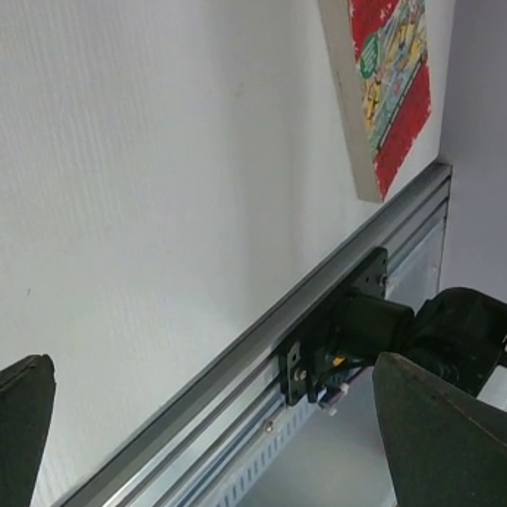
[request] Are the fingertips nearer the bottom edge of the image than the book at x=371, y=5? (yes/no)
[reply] Yes
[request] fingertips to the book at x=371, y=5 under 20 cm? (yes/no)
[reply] No
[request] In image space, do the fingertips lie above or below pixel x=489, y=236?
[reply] Below
